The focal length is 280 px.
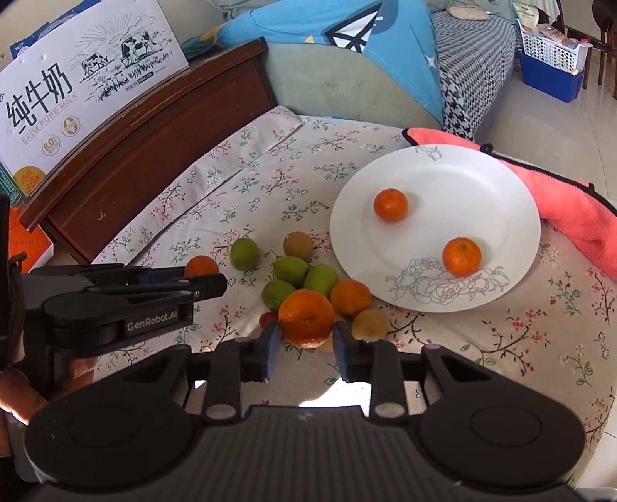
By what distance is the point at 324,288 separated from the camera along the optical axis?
0.227 meters

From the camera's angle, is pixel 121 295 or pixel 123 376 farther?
pixel 121 295

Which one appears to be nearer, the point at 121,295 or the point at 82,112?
the point at 121,295

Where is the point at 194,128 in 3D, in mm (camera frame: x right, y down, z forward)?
(-179, -214, 408)

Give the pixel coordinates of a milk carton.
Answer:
[77, 89]

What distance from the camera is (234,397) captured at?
62mm

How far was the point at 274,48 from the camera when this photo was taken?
416mm

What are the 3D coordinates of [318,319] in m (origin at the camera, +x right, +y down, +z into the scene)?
(0.007, 0.029, 0.139)

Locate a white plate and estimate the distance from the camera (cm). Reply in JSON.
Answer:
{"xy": [463, 178], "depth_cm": 26.4}

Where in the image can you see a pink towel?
(571, 201)

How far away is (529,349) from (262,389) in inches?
8.37

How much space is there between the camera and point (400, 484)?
3.6 cm

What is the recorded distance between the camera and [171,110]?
1.189 ft

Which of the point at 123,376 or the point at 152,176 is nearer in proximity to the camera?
the point at 123,376

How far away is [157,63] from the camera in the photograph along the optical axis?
34.7 centimetres

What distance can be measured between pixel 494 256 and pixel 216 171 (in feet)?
1.294

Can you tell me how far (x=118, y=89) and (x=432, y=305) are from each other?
19.80 inches

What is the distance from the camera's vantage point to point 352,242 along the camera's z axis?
264mm

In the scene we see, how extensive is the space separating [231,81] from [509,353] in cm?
53.7

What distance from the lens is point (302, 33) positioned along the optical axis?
0.355m
